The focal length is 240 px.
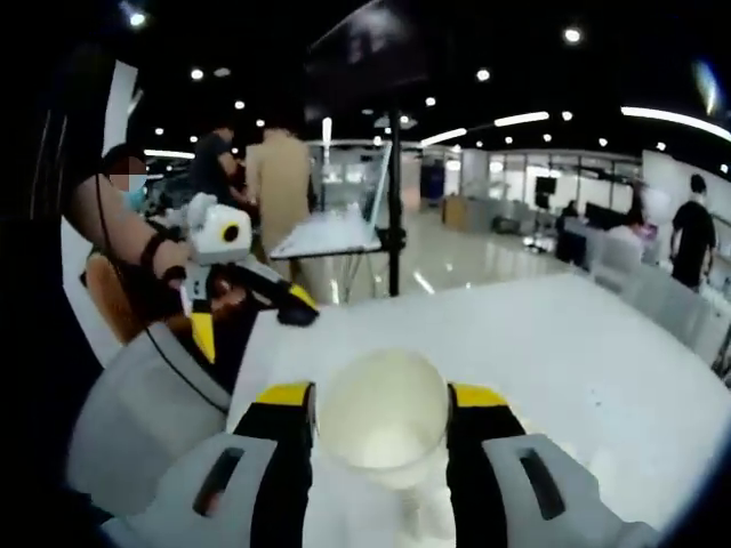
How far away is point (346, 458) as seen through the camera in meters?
0.07

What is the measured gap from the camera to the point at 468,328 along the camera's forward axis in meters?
0.52

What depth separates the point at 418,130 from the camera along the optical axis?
184.96 inches

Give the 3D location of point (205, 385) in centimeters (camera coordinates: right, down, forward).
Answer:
(-26.4, 16.3, 27.3)

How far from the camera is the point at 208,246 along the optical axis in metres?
0.23

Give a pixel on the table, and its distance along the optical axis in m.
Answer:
(571, 343), 0.426 m

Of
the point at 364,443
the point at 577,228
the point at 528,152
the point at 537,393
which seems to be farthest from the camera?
the point at 528,152

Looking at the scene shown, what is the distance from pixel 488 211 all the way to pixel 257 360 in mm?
5019

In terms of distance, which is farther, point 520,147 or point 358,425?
point 520,147

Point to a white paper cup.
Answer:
[382,419]

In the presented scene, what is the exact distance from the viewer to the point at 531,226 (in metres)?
4.13

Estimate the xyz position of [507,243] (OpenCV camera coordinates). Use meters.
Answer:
(2.613, -0.706, 4.358)

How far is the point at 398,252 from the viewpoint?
29.81 inches

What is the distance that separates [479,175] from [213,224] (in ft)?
17.96

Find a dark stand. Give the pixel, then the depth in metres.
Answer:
(394, 194), 0.682 metres

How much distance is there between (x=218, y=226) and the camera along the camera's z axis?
22.9 cm

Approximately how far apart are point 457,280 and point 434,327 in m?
2.40

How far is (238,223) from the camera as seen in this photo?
0.800ft

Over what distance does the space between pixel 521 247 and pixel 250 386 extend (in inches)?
196.13

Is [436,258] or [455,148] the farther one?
[455,148]
